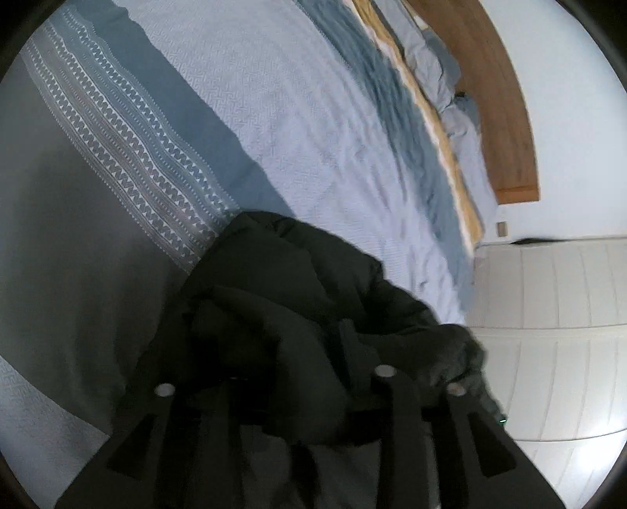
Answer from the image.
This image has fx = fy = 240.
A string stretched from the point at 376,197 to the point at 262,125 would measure twenty-one centimetres.
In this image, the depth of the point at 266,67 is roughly twenty-one centimetres.
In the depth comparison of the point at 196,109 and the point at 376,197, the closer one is the point at 196,109.
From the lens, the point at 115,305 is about thirteen centimetres away.
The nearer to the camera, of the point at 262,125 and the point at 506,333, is the point at 262,125.
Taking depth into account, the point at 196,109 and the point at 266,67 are twelve centimetres apart.
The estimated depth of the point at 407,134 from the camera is forty-seven centimetres.
